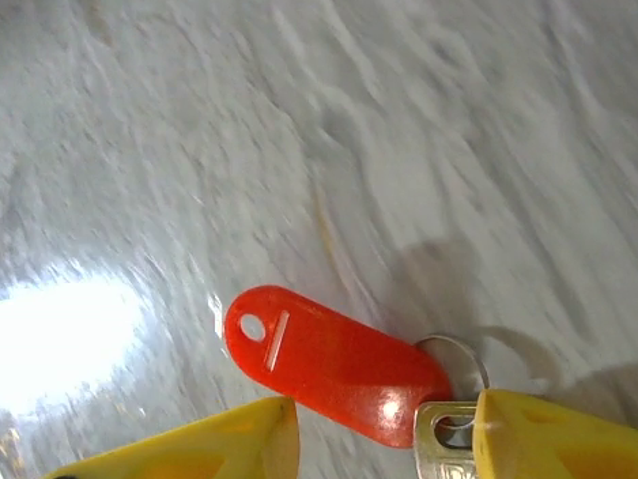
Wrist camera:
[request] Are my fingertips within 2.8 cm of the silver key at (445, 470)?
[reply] yes
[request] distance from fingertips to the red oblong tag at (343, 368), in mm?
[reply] The gap is 14 mm.
